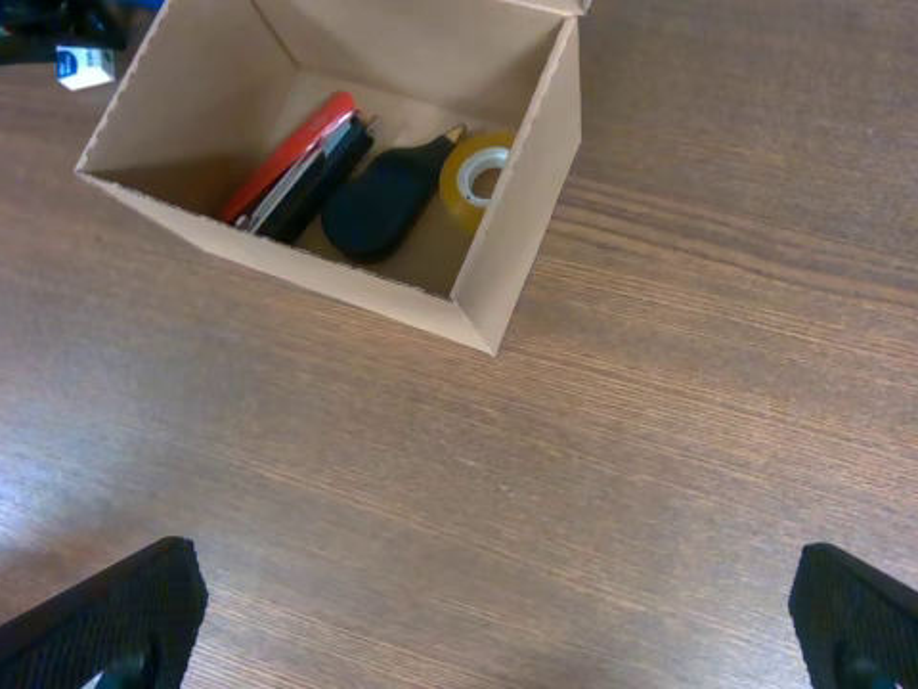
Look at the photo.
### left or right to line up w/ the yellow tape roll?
left

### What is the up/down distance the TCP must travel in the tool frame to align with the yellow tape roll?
up: 2.4 centimetres

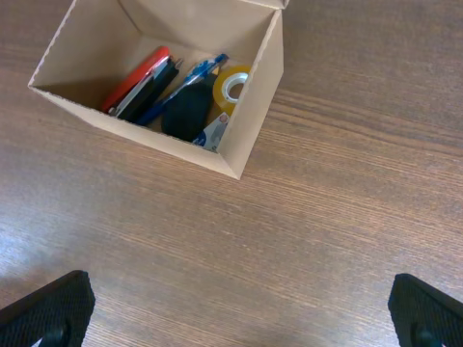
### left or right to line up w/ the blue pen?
left

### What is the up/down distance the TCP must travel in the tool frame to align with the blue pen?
up: 3.2 centimetres

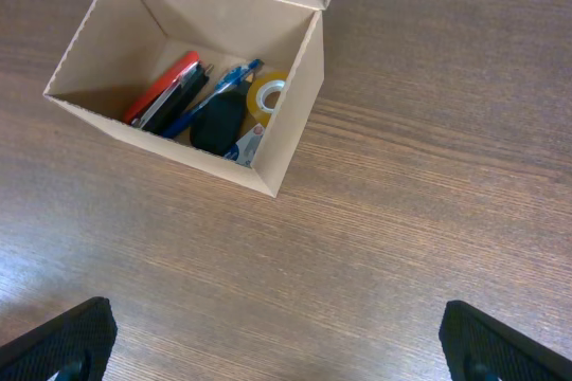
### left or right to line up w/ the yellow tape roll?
left

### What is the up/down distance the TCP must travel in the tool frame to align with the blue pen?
up: 2.9 centimetres

